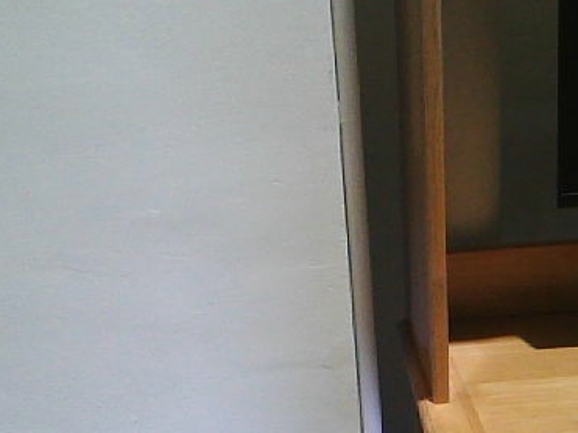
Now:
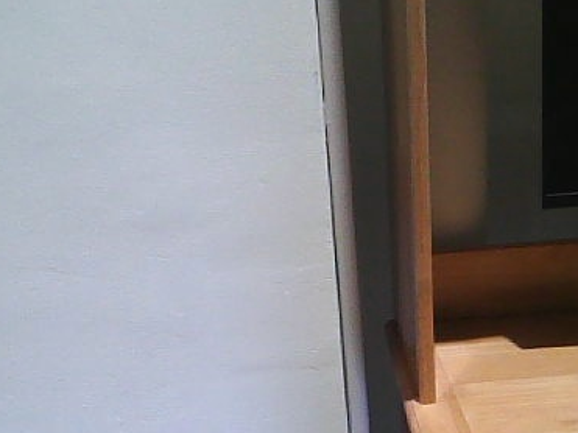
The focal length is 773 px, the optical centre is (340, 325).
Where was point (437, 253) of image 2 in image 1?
[450, 251]
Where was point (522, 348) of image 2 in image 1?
[536, 348]
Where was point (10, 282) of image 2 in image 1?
[24, 281]
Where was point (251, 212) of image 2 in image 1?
[265, 211]
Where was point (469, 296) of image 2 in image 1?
[482, 296]
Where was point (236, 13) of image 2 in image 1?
[250, 11]
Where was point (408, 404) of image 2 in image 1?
[422, 404]
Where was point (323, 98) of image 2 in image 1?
[337, 97]
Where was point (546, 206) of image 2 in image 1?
[560, 205]
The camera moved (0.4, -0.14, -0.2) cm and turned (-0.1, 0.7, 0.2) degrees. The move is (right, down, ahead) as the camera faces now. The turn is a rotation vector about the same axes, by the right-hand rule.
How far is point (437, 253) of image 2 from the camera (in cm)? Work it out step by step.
Same point in image 1: (450, 251)
Lens distortion: small
Corrected for the turn = (450, 251) rotated by (0.1, -0.7, -0.2) degrees = (440, 249)
Disparity in y = 249 - 253 = -4 px, too small to triangulate
Depth ~ 86.4 cm
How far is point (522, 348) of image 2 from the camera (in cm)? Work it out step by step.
Same point in image 1: (536, 348)
Lens distortion: small
Corrected for the turn = (536, 348) rotated by (0.1, -0.7, -0.2) degrees = (526, 346)
Disparity in x = 526 - 522 = 4 px, too small to triangulate
Depth ~ 79.2 cm
